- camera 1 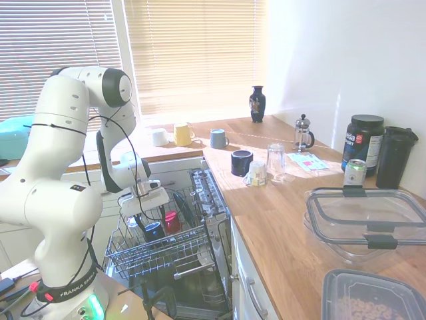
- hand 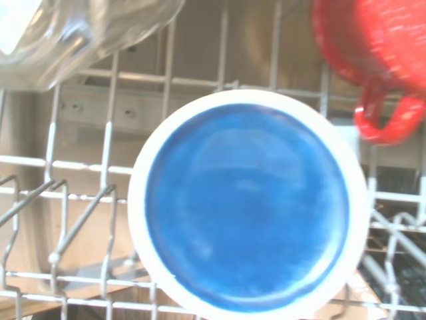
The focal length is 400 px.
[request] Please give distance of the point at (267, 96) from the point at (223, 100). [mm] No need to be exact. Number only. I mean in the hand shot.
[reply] 17
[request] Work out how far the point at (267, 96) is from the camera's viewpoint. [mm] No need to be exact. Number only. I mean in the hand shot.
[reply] 152
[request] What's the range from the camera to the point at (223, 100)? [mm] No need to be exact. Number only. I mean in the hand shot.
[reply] 152
